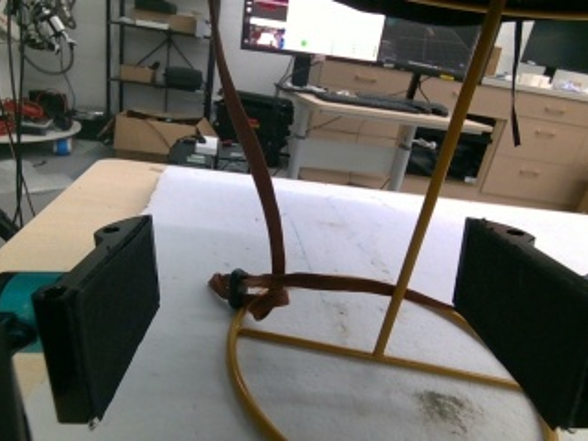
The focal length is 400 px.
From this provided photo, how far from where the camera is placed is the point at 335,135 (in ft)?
8.818

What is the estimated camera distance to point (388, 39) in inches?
73.24

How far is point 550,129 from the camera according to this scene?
9.170 feet

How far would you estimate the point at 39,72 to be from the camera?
2772 mm

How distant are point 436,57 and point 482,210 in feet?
5.181

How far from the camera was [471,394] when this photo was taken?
21.2cm

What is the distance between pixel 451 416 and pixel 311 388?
0.068 metres

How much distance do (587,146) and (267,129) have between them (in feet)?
7.197

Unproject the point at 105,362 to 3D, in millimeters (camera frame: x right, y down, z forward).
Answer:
(-33, 25, 68)

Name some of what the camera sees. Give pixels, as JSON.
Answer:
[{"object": "yellow wire stand", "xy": [392, 304]}]

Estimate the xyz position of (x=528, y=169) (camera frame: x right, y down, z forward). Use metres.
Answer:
(1.635, -0.355, 2.890)

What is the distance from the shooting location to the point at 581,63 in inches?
117.87

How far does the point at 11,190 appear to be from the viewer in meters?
1.828

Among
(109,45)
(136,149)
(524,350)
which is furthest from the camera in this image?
(109,45)

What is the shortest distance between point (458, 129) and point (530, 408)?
0.149 meters

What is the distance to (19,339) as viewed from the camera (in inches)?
2.54

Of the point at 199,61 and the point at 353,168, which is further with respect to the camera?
the point at 199,61

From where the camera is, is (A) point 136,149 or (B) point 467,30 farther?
(A) point 136,149
